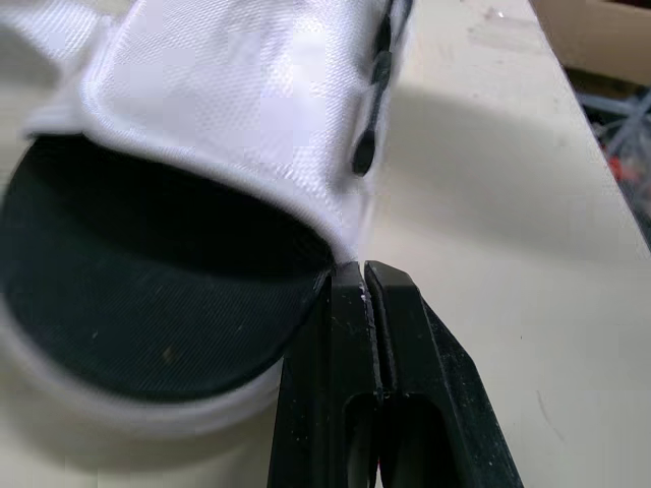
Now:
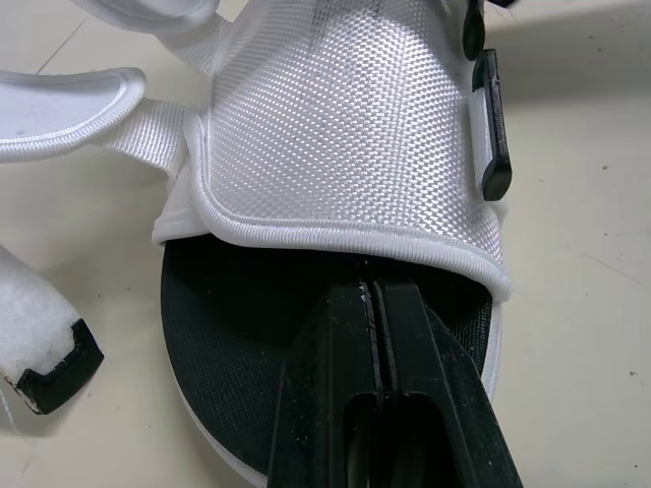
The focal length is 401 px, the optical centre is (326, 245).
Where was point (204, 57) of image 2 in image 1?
out of view
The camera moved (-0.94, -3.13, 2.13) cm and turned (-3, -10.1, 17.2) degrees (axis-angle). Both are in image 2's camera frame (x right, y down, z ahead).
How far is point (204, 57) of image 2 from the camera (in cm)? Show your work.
In image 1: out of view, so can't triangulate
Depth by eye ≈ 12.3 cm
